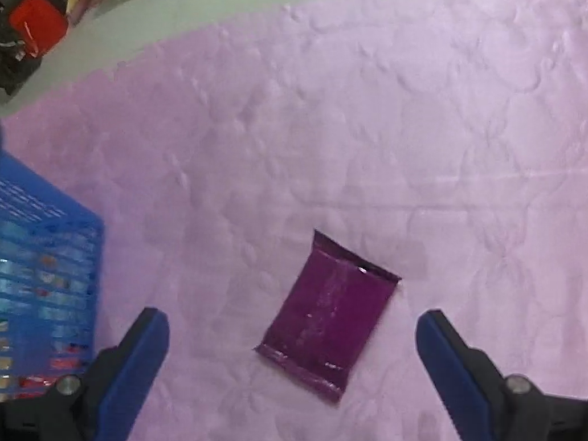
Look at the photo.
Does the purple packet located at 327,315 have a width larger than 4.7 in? No.
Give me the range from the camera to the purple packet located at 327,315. Roughly 180 mm.
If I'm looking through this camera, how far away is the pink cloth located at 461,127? Roughly 192 mm.
